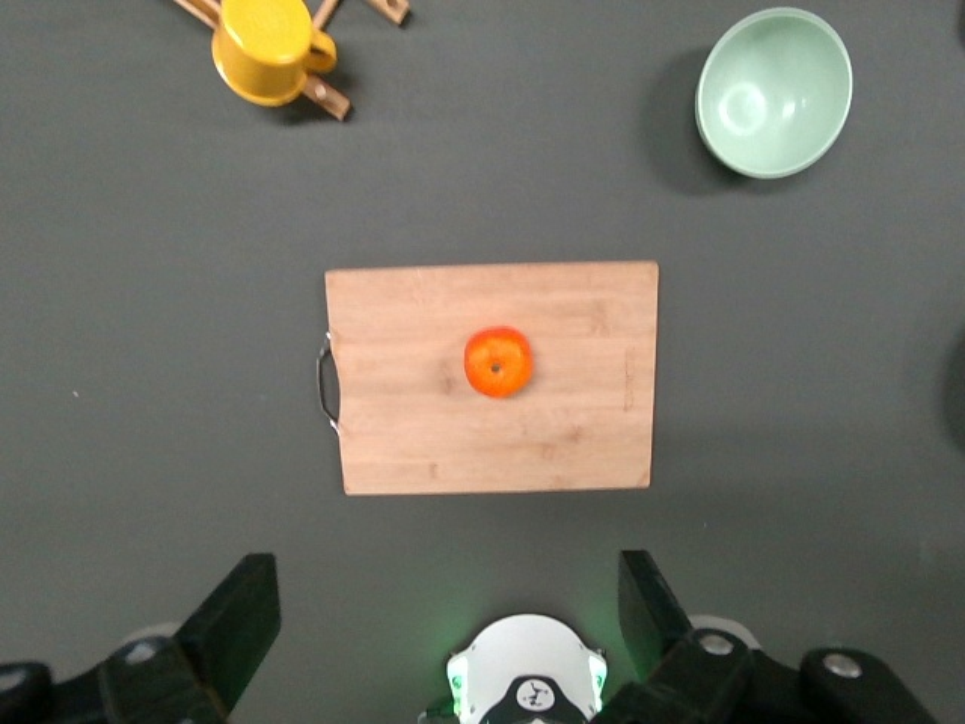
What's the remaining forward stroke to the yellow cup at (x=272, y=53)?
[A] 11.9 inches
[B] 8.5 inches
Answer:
A
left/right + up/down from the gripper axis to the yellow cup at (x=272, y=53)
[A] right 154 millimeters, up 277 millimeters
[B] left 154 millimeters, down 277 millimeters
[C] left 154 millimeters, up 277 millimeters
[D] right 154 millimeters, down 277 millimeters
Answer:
C
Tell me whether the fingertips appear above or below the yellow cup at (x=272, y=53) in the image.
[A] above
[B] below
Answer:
B
